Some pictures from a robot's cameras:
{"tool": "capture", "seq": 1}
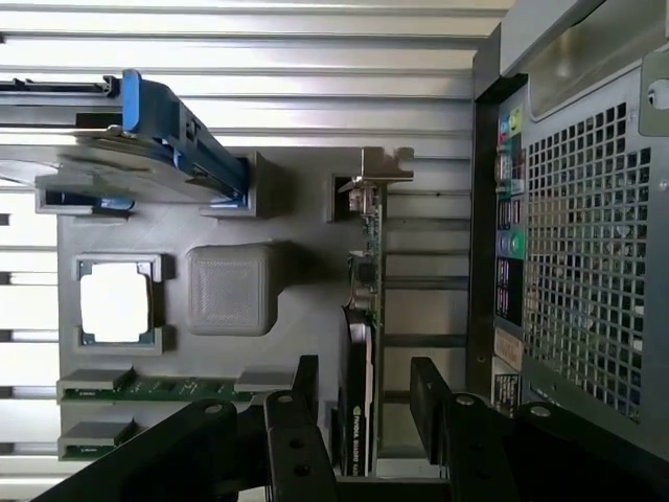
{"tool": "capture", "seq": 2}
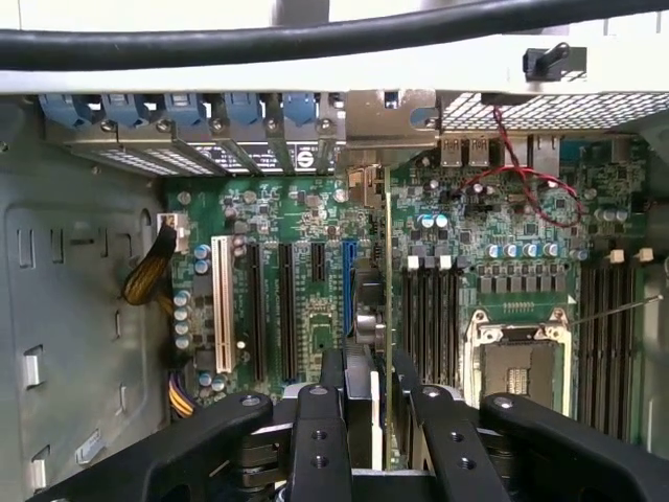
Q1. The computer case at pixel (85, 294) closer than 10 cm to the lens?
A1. no

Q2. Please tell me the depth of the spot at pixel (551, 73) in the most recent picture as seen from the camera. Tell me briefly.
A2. Estimated at 12.0 cm.

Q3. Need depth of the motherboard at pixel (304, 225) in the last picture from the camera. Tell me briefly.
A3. Close to 26.9 cm.

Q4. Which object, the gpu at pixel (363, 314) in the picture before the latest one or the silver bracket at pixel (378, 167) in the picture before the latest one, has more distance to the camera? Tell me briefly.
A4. The gpu, by depth.

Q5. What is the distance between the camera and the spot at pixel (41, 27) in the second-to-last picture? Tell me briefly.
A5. 27.4 cm.

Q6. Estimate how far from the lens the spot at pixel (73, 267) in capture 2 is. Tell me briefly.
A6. Depth: 17.3 cm.

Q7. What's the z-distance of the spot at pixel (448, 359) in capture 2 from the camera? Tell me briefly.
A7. Close to 27.5 cm.

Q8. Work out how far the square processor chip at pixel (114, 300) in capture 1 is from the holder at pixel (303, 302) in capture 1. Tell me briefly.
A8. 11.9 cm or so.

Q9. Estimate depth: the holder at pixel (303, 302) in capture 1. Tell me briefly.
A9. Around 27.3 cm.

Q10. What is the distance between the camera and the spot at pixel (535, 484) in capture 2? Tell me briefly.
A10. 9.5 cm or so.

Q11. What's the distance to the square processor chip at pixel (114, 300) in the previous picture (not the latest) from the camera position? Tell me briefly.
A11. Looks like 25.7 cm.

